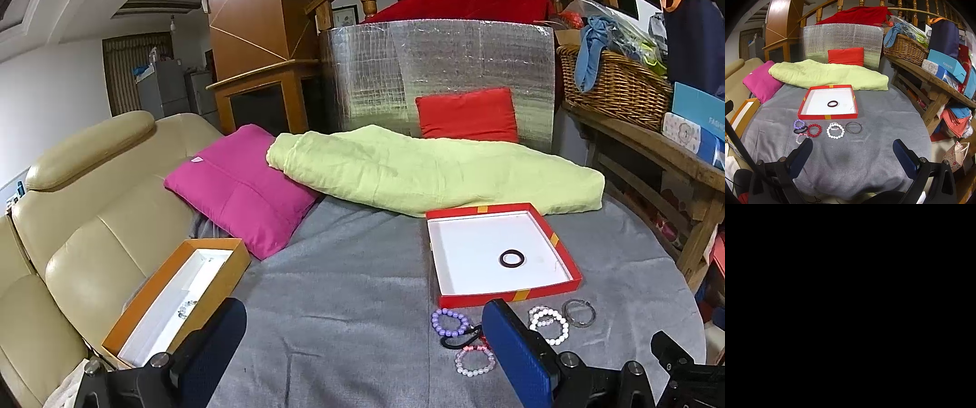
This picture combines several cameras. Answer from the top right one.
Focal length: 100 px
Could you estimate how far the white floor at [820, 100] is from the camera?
49 centimeters
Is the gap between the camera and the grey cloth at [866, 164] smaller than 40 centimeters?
yes
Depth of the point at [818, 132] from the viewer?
33 centimeters
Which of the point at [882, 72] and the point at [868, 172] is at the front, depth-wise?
the point at [868, 172]
